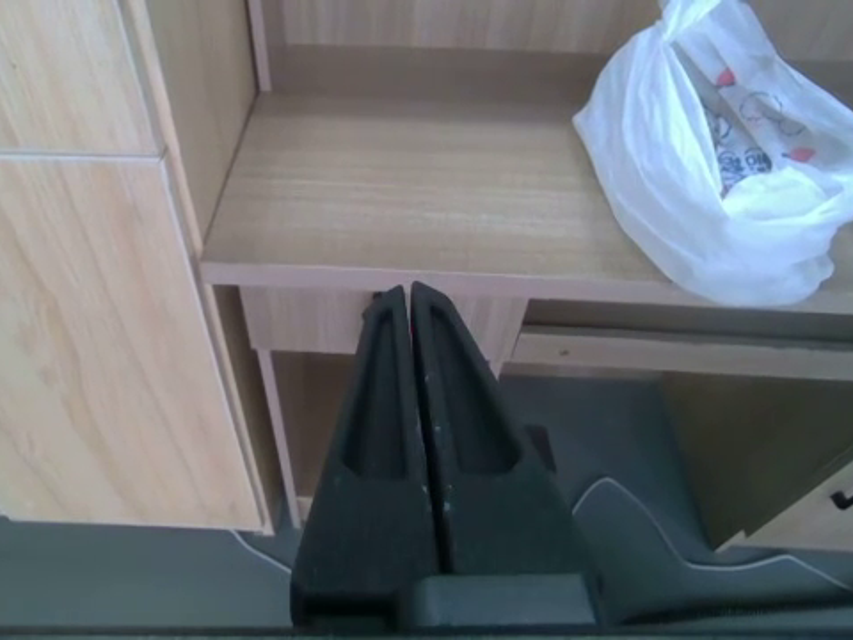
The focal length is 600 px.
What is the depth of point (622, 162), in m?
0.534
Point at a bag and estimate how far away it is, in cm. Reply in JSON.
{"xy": [695, 176], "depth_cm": 46.3}
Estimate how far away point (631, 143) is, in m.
0.525
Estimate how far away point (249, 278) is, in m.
0.534
